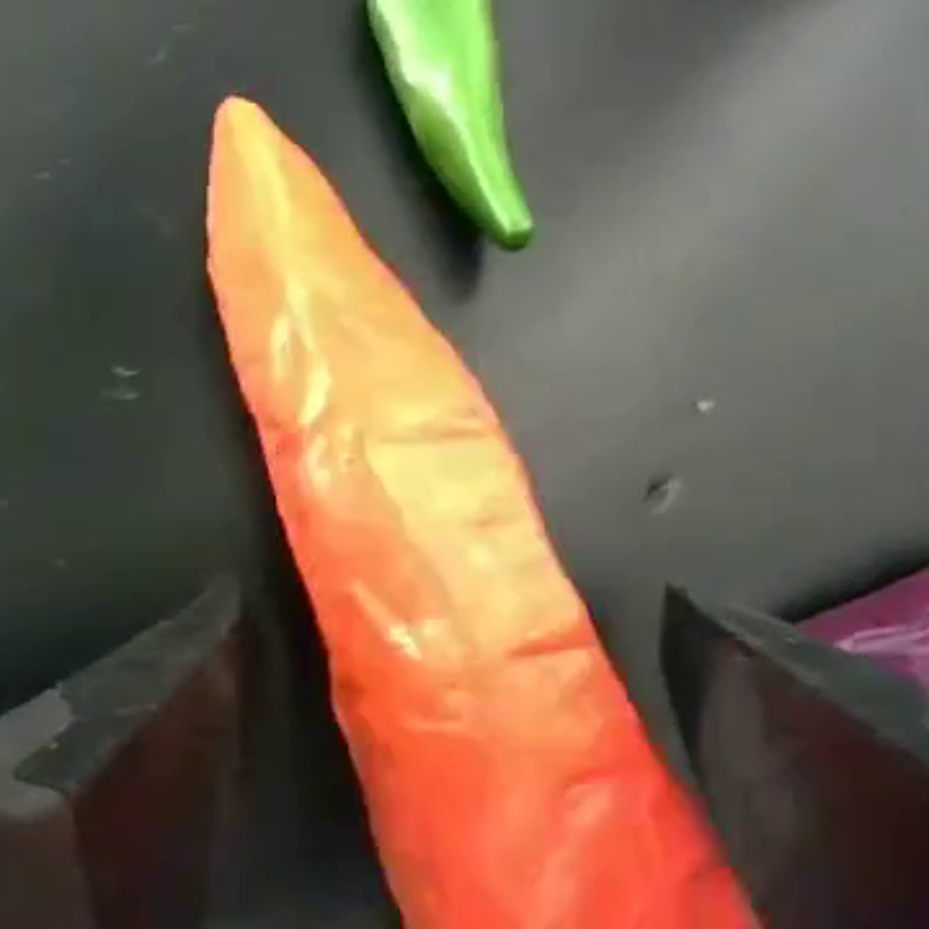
Under 6.2in from my fingertips to the green pepper at (445, 99)? yes
